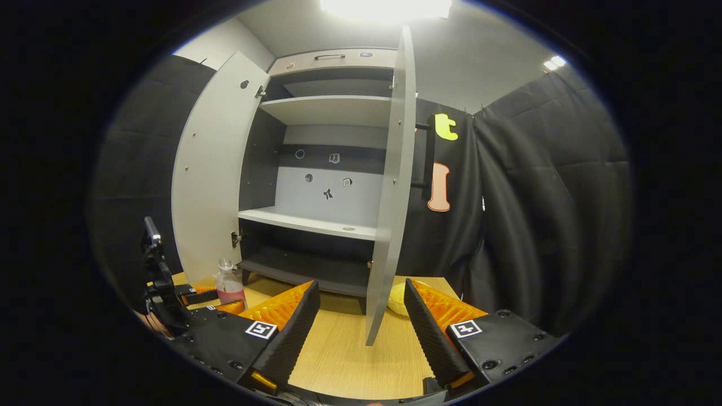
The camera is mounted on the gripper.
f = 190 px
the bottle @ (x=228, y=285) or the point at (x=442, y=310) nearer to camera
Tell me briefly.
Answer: Going with the point at (x=442, y=310).
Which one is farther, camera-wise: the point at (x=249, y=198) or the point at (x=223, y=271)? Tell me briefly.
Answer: That would be the point at (x=249, y=198).
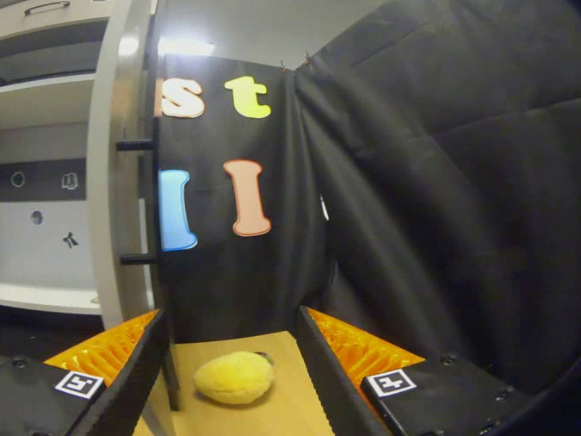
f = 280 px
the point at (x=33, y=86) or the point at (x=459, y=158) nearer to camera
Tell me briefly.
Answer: Going with the point at (x=33, y=86).
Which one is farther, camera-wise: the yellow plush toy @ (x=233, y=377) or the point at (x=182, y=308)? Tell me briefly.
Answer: That would be the point at (x=182, y=308).
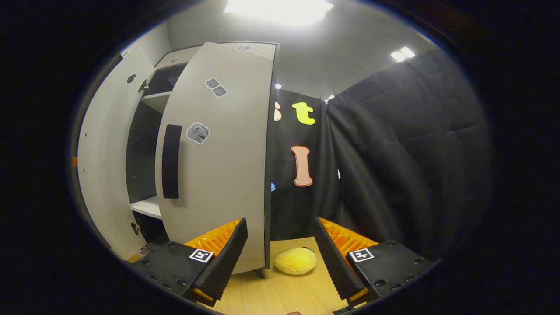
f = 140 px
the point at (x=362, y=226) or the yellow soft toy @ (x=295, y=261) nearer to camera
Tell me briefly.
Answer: Going with the yellow soft toy @ (x=295, y=261).
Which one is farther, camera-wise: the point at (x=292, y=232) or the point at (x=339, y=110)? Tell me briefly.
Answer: That would be the point at (x=339, y=110).
